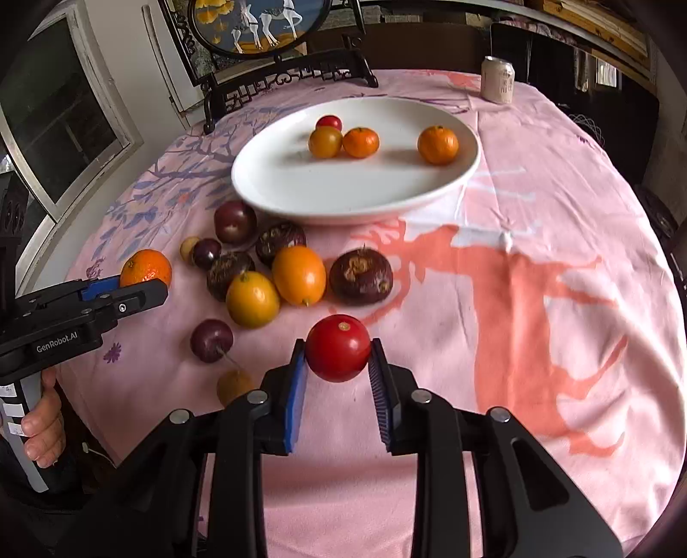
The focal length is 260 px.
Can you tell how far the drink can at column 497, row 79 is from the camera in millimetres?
Estimated at 301 mm.

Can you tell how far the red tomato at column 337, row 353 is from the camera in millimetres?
Estimated at 106 mm.

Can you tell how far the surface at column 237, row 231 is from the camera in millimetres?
Estimated at 206 mm.

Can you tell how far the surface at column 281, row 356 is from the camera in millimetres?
Estimated at 159 mm.

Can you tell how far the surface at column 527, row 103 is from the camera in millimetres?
Estimated at 334 mm.

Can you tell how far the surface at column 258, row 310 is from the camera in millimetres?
Estimated at 154 mm.

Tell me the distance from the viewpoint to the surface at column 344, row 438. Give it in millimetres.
About 124 mm.

